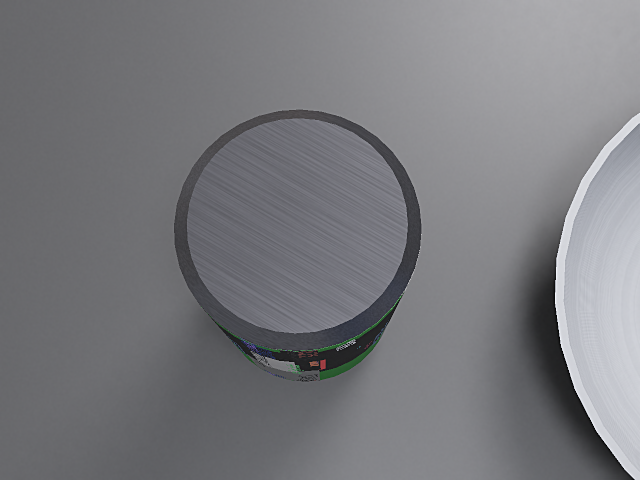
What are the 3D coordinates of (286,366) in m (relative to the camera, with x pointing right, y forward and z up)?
(-0.010, 0.289, -0.040)

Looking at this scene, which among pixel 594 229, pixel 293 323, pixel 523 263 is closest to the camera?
pixel 293 323

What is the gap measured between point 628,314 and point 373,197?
15.6 centimetres

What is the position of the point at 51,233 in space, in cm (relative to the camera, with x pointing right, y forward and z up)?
(-10.7, 36.8, 0.3)

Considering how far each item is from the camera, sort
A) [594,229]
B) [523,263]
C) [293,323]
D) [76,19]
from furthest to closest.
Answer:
[76,19]
[523,263]
[594,229]
[293,323]

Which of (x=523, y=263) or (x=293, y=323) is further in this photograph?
(x=523, y=263)

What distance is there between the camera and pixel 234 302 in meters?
0.238

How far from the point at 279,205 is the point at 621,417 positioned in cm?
16.2

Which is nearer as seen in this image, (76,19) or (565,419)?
(565,419)

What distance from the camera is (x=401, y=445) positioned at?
1.144ft

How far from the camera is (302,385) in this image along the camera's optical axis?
0.354m

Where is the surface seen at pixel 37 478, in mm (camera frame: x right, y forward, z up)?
(-106, 347, -89)

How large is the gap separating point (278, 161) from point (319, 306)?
40 mm

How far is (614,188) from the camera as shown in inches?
13.55

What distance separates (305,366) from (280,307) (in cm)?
5.3

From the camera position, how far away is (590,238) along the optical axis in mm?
341

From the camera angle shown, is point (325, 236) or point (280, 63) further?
point (280, 63)

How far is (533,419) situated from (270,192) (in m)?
0.163

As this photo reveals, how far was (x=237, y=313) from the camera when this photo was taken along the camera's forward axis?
23.7 cm

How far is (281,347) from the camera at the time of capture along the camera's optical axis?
9.40 inches

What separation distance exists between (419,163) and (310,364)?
123 millimetres

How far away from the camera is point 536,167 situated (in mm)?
372

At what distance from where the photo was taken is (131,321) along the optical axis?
14.16 inches
